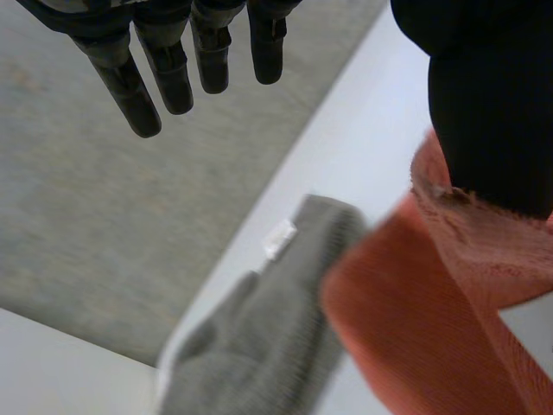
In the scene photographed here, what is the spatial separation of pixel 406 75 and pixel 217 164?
33.4cm

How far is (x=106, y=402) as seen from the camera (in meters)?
0.467

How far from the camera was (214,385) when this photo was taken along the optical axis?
269mm

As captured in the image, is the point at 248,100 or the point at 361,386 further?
the point at 248,100

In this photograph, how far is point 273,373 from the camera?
226 millimetres

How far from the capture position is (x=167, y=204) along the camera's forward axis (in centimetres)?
58.2

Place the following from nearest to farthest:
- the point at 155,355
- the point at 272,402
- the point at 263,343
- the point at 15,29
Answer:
1. the point at 272,402
2. the point at 263,343
3. the point at 15,29
4. the point at 155,355

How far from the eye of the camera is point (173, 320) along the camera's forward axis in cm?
62.1

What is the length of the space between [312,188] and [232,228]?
0.222 meters

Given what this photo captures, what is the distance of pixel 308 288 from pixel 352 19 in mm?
569

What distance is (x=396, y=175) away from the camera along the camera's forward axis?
1.035ft

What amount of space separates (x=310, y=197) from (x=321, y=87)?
0.304 metres

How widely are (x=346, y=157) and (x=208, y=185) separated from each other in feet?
0.902

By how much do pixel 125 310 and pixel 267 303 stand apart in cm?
39.4

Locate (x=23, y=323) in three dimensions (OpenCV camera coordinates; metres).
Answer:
(-0.388, 0.174, 0.514)

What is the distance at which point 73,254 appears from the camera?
54.7 cm

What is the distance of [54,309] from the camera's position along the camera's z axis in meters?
0.553

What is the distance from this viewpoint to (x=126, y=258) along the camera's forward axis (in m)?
0.575

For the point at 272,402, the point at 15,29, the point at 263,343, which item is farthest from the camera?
the point at 15,29

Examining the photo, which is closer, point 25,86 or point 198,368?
point 198,368

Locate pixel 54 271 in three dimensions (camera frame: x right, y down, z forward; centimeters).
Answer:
(-35.9, 9.8, 54.3)

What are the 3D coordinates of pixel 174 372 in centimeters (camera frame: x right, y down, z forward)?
(-10.2, 16.0, 33.3)

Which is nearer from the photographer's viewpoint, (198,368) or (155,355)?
(198,368)
